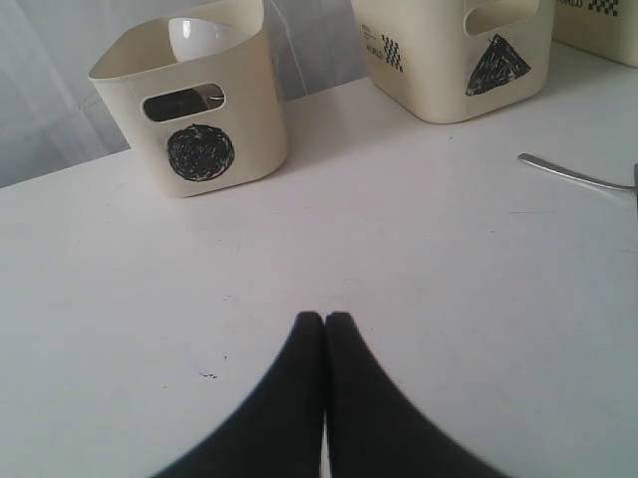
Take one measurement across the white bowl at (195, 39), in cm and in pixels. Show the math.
Real span ≈ 6.9 cm
Opposite edges: (171, 41), (232, 27)
Span in the image = sqrt((232 - 171)^2 + (41 - 27)^2) = 63 px
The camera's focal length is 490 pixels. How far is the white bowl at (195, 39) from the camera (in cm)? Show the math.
Distance from the camera = focal length * real span / span in the image = 490 * 6.9 / 63 = 53.7 cm
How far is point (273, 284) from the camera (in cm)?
37.8
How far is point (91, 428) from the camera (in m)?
0.301
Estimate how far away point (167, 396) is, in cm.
30.9
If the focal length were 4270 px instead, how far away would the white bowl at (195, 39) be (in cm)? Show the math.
Distance from the camera = focal length * real span / span in the image = 4270 * 6.9 / 63 = 467.7 cm
